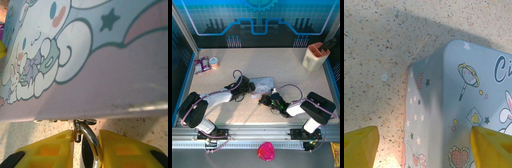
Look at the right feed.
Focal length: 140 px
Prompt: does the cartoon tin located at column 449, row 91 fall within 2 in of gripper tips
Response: Yep

